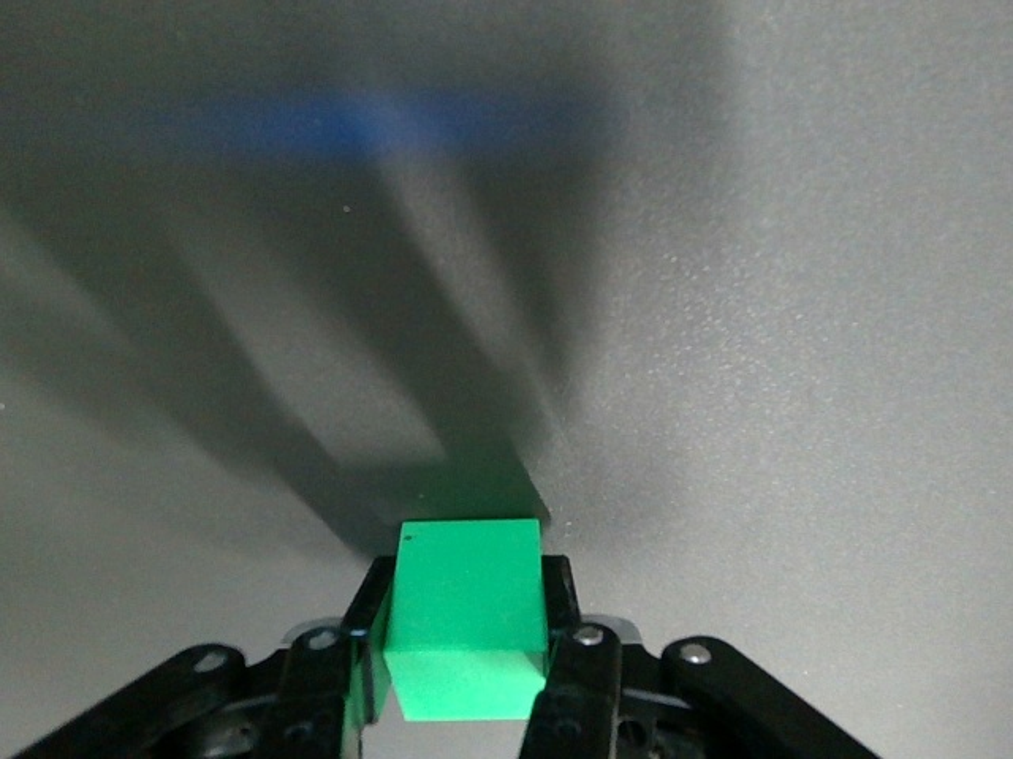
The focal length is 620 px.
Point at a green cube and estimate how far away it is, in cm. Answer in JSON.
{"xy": [466, 647], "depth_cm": 12.8}
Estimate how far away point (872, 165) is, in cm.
9.9
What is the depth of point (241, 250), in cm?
10.5
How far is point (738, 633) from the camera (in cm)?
19.2
